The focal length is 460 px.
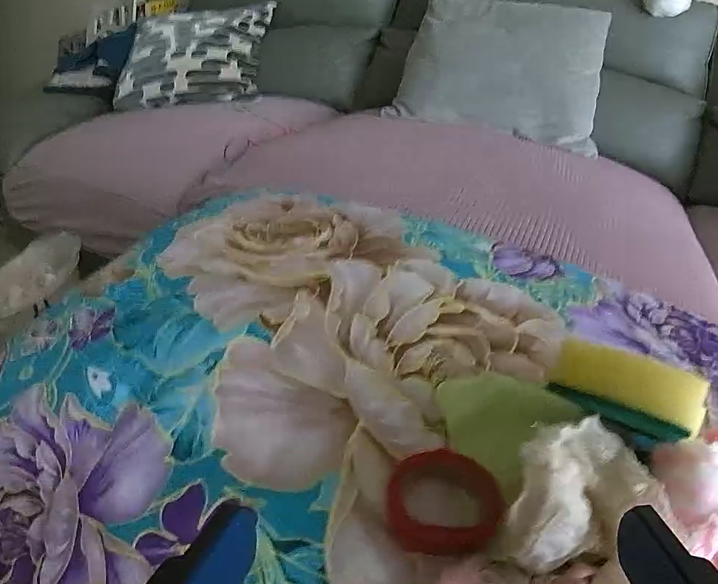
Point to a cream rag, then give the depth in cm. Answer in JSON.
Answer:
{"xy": [573, 503], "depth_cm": 13.9}

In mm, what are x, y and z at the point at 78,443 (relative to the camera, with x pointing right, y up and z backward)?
(-177, -80, -230)

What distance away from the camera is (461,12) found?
0.842m

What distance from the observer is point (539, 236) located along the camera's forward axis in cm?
47.4

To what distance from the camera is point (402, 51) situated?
994mm

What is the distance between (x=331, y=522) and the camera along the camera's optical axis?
200 millimetres

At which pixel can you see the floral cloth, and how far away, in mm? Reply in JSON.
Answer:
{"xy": [89, 465], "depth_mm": 218}

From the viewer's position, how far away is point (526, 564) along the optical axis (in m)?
0.149

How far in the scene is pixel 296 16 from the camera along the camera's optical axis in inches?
43.48

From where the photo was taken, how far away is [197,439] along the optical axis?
0.775ft

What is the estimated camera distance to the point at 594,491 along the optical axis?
16.8 cm

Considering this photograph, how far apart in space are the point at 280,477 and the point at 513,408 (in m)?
0.136

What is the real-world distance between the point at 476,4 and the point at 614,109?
0.377 m

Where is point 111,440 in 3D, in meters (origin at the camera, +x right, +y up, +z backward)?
(-0.152, -0.079, -0.234)

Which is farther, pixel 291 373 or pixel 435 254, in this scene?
pixel 435 254

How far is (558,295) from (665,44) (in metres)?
0.870

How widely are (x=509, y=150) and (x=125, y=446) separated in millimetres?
668

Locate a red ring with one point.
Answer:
(445, 503)

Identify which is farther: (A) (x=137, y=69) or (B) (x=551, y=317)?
(A) (x=137, y=69)

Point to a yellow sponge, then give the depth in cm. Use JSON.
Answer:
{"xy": [627, 383], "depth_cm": 17.0}

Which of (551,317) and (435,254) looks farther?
(435,254)
